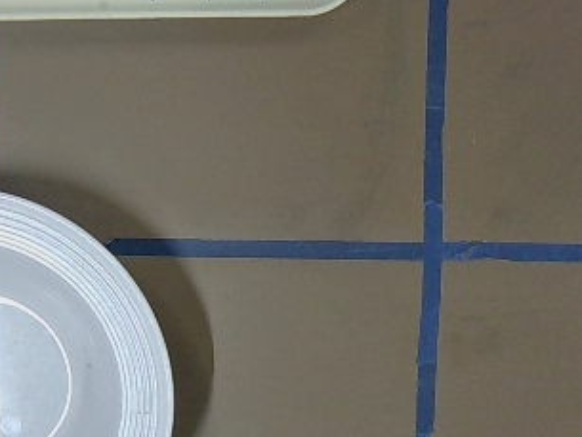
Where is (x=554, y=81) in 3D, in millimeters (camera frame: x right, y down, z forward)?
(138, -72, 467)

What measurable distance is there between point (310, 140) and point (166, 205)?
0.280ft

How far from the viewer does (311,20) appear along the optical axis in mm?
468

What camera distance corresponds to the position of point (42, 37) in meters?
0.476

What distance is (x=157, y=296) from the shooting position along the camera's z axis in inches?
19.30

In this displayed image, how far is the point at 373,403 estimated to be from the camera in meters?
0.492

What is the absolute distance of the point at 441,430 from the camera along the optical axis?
0.492 metres

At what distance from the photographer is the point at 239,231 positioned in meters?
0.484

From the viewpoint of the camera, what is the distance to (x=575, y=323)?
48.1cm

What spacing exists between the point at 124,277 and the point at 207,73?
0.382 feet

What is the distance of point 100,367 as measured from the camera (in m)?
0.481

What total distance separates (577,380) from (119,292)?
0.253m

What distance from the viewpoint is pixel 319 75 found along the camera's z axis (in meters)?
0.472

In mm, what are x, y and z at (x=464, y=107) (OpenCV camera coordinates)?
(92, -58, 470)

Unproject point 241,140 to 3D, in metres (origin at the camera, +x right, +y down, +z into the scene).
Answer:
(-0.027, -0.042, 0.478)

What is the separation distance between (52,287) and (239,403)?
0.121 meters

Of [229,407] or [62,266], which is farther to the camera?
[229,407]

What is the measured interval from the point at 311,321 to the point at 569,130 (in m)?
0.171

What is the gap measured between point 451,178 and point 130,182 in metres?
0.173
